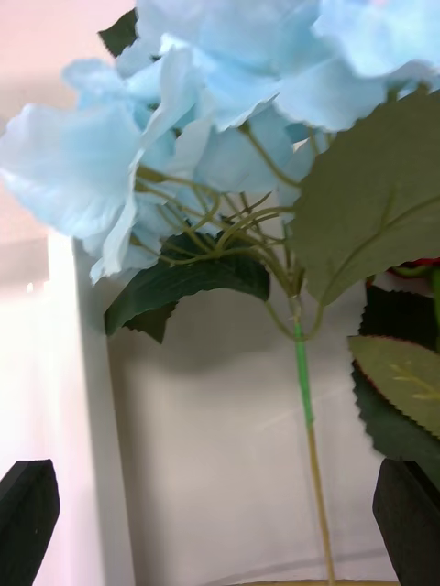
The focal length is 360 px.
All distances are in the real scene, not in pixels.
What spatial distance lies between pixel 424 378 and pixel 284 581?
113mm

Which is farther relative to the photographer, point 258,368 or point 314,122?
point 258,368

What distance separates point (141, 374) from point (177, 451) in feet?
0.140

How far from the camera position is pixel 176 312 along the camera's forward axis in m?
0.193

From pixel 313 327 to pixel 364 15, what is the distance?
0.442ft

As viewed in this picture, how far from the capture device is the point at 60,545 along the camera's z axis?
6.49 inches

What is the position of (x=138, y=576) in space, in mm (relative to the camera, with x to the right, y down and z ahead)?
(-37, 132, 166)

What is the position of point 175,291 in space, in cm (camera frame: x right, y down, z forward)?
(-1.6, -0.1, 13.7)

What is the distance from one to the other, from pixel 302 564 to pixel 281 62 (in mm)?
201

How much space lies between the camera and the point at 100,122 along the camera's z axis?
0.095 meters

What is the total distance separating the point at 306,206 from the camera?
0.104 metres

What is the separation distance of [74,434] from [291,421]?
101 mm

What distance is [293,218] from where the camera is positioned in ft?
0.356

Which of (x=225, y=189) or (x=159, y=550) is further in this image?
(x=159, y=550)

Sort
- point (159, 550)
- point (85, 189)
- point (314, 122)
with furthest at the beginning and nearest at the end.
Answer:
point (159, 550) > point (85, 189) > point (314, 122)

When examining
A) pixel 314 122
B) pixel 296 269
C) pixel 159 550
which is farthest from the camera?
pixel 159 550

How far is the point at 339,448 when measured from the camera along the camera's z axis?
0.175 m

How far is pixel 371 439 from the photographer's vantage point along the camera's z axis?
0.175 m

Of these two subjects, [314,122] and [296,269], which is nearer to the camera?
[314,122]

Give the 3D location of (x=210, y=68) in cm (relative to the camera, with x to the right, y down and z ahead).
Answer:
(-0.2, -6.1, 9.7)

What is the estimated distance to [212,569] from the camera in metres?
0.165

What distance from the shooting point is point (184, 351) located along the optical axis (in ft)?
0.617

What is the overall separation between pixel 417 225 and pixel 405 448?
10.5cm
